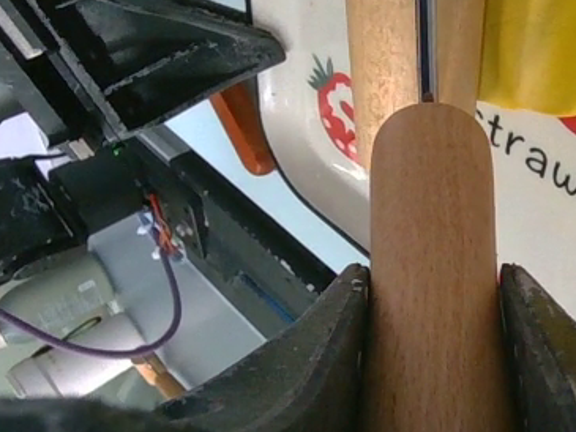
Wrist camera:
Query: Please report the distance between the lens and point <332, 230>. Measure in millimeters. Roughly is fine. Answer in JSON.
Result: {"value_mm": 391}
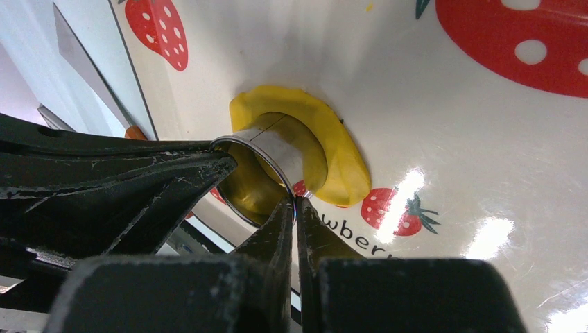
Query: Please report the distance between the lens and point <534, 75>. Measure in millimeters. Roughly is fine. Answer in JSON.
Result: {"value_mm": 88}
